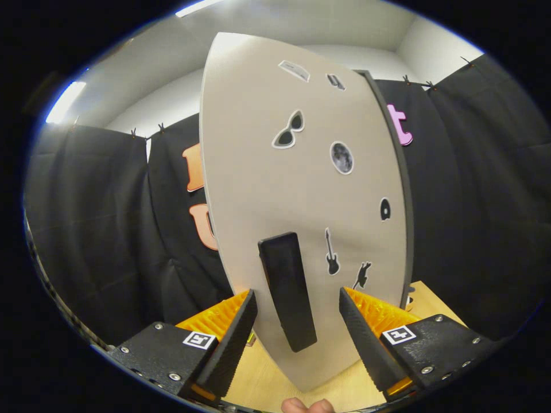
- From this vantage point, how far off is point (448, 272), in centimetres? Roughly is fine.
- Roughly 62cm.
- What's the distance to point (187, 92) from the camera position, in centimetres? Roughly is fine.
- Depth: 121cm.
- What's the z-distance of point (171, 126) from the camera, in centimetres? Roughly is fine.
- About 106cm.
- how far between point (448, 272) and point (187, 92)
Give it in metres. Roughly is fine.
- Straight line: 2.38m.
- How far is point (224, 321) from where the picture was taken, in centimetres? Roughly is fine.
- Maybe 10cm.
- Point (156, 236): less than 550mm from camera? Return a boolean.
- false
